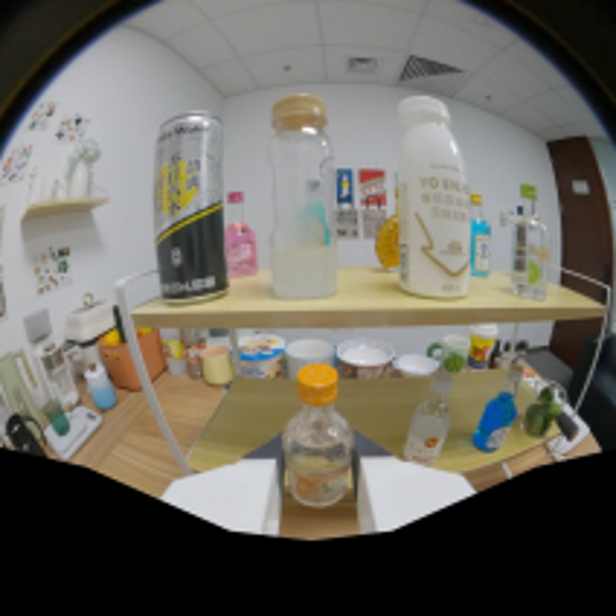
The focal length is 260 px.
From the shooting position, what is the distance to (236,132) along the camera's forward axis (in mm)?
1685

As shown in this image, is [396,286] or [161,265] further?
[396,286]

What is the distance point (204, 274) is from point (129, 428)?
0.529m

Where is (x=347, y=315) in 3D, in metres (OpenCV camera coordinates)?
(0.022, 0.004, 0.139)

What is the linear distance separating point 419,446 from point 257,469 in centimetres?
16.9

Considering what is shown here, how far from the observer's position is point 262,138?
5.538 ft

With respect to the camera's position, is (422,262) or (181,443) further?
(181,443)

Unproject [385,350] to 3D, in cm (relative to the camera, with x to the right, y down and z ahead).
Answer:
(20.1, 11.0, 63.8)

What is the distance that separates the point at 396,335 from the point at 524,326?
148.9 cm

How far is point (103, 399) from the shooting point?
1.497 ft

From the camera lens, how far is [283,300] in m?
0.162

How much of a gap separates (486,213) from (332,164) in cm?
225.8

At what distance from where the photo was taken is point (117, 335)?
0.545 m

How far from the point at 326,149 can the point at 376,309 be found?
0.107m

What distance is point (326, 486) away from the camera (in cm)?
10.1

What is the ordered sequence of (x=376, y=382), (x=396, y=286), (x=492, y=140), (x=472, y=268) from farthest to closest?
1. (x=492, y=140)
2. (x=376, y=382)
3. (x=472, y=268)
4. (x=396, y=286)

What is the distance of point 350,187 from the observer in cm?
174.5

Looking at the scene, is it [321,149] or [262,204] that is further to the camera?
[262,204]

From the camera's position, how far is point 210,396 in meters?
0.584

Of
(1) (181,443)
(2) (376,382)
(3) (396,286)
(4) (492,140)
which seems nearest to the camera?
(3) (396,286)

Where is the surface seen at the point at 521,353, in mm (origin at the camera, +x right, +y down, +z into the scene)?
(671, 138, 572)

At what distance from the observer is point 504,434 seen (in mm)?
172

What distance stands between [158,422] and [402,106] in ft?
1.064
